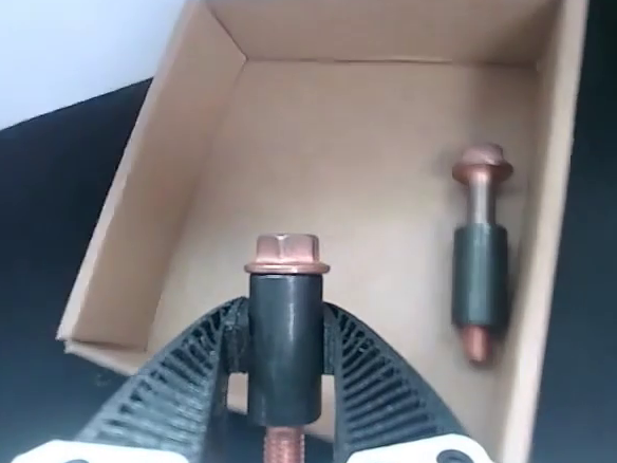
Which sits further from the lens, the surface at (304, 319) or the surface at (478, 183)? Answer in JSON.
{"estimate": "surface at (478, 183)"}
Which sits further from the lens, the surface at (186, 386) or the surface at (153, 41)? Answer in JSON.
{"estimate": "surface at (153, 41)"}
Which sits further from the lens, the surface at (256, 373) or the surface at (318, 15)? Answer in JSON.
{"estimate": "surface at (318, 15)"}
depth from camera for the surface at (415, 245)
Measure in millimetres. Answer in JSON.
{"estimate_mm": 194}
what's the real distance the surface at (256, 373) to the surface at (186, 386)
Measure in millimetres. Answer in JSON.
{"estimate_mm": 27}
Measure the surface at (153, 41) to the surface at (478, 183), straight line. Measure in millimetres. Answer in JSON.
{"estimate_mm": 180}
